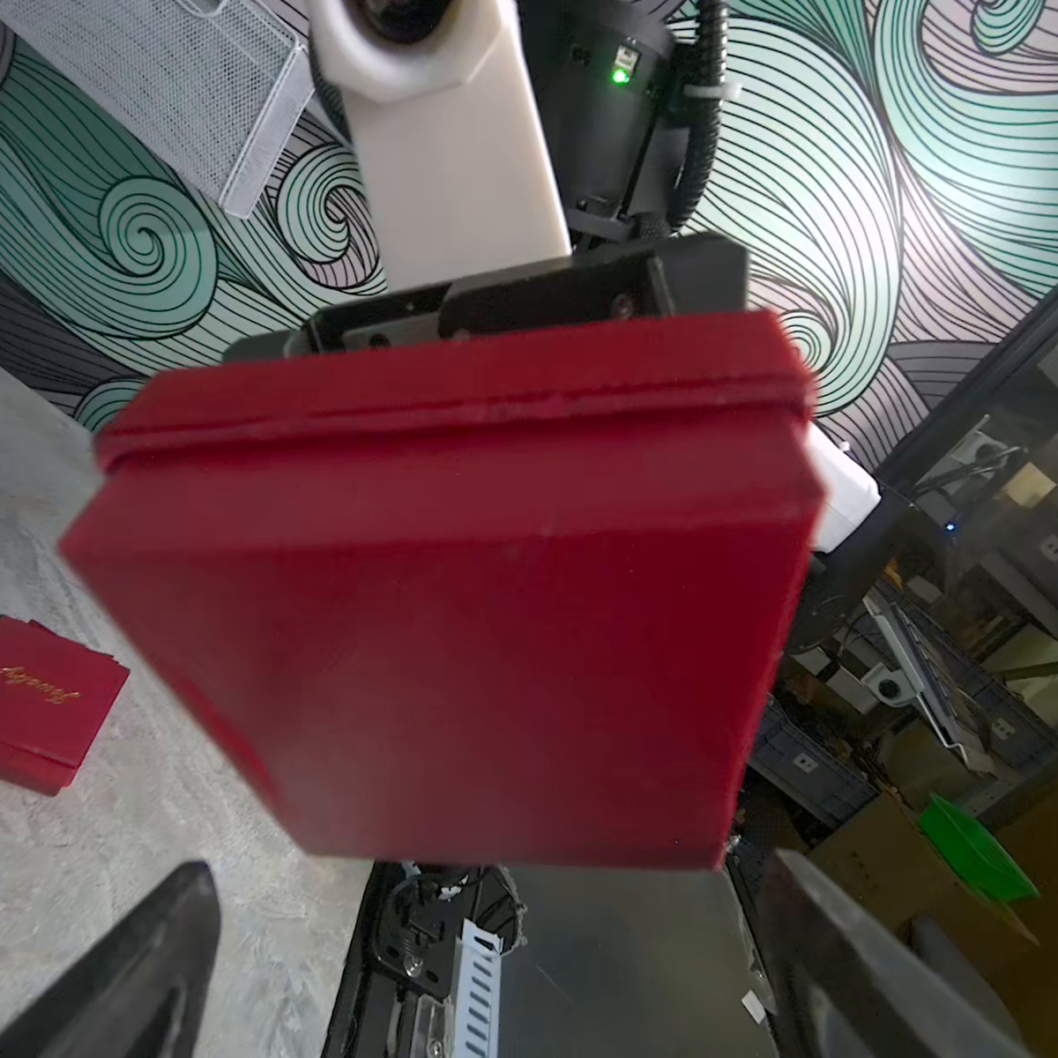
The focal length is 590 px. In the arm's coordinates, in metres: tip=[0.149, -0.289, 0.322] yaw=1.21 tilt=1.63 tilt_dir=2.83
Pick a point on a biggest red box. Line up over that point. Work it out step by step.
Biggest red box: pixel (449, 563)
Spot straight below the gripper: below the picture
Gap right in the picture: about -0.034 m
Gap up in the picture: about -0.005 m (measured parallel to the ground, though from here the point appears above the landing spot)
Picture right, in the arm's axes = (cos(yaw), sin(yaw)) = (cos(1.21), sin(1.21)) = (0.353, 0.936)
Picture up, in the arm's axes = (-sin(yaw), cos(yaw)) = (-0.936, 0.353)
Move = gap right * picture right + gap up * picture up = -0.034 * (0.353, 0.936) + (-0.005) * (-0.936, 0.353) = (-0.007, -0.034) m
Goal = tip + move = (0.149, -0.289) + (-0.007, -0.034) = (0.142, -0.323) m
Length of the move = sqrt((-0.007)^2 + (-0.034)^2) = 0.035 m
Lined up to begin with (within 0.02 m)? 0.035 >= 0.02, so no
